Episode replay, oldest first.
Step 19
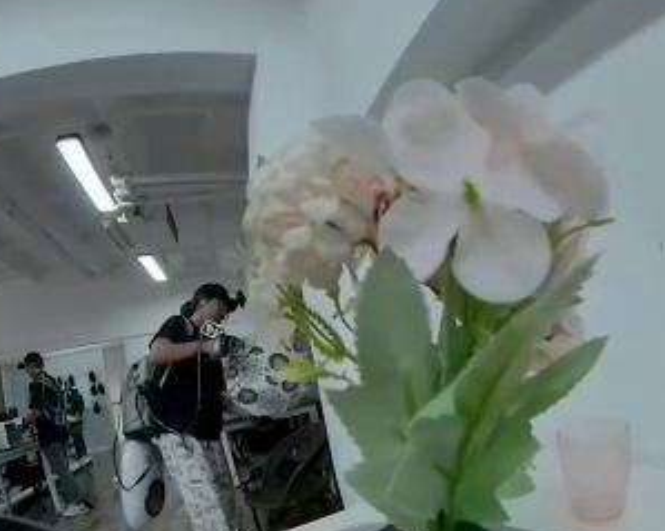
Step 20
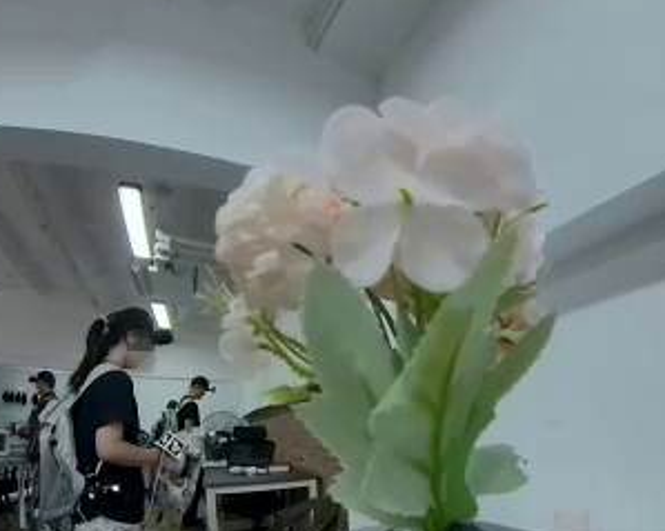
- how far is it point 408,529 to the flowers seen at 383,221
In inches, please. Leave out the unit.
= 3.6
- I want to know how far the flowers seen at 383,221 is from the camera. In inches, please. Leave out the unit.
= 3.6
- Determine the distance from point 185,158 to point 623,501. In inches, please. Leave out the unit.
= 75.7
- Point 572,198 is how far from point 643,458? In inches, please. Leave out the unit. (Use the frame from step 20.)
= 24.0
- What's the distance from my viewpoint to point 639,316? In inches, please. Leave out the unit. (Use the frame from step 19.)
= 12.0
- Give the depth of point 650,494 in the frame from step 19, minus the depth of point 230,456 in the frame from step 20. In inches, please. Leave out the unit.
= -114.1
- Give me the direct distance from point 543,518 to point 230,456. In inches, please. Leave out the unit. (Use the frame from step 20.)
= 127.4
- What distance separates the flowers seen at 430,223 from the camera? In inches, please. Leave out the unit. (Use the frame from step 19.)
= 3.4
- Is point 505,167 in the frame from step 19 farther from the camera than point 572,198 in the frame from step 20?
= No.
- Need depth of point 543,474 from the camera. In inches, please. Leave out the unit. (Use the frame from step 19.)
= 13.1
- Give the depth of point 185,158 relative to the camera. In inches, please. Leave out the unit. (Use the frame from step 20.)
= 59.6
